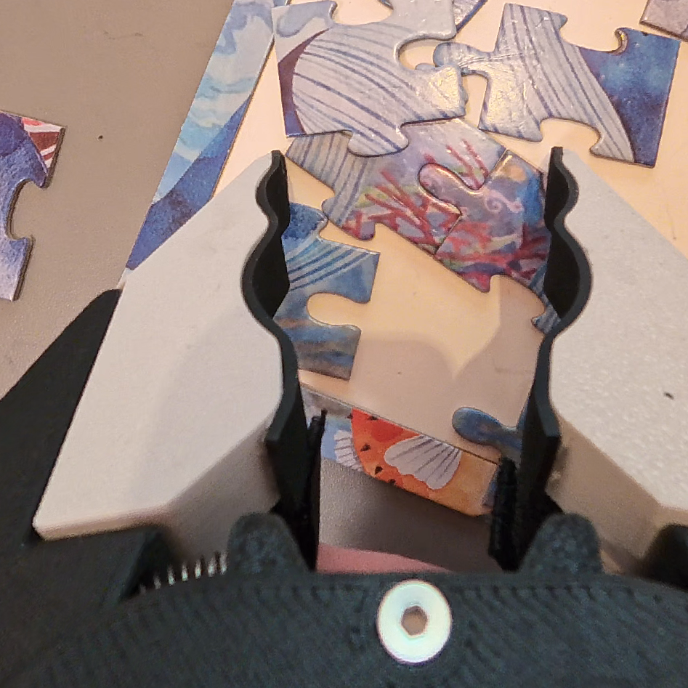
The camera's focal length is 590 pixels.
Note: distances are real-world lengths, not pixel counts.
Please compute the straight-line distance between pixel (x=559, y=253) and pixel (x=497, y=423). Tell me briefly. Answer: My estimate is 6.9 centimeters.
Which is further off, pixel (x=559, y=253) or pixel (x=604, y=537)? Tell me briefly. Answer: My answer is pixel (x=559, y=253).
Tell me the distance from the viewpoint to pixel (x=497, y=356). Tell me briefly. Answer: Maybe 15.4 centimeters.
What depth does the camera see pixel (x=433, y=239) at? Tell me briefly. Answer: Its depth is about 14.9 centimeters.
